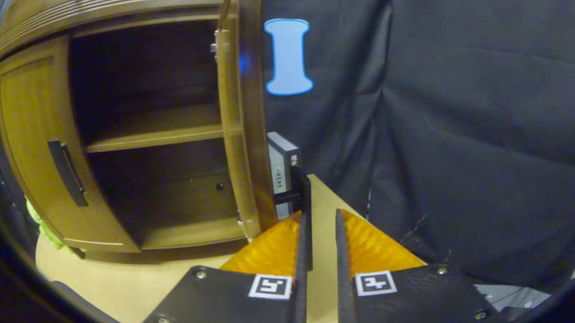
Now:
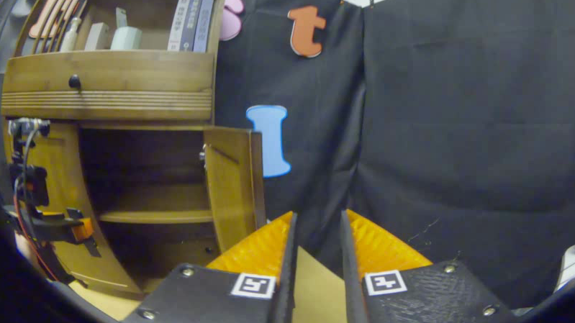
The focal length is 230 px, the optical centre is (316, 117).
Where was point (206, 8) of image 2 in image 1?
out of view
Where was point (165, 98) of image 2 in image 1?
out of view
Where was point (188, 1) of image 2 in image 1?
out of view
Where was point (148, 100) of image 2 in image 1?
out of view
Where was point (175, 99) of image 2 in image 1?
out of view
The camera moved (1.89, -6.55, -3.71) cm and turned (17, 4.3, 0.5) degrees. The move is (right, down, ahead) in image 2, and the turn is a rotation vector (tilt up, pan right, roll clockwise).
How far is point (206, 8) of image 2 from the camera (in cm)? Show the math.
Match in image 1: out of view, so can't triangulate
Estimated depth ~ 37.1 cm
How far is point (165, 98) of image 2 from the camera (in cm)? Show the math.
Match in image 1: out of view, so can't triangulate
Estimated depth ~ 21.0 cm
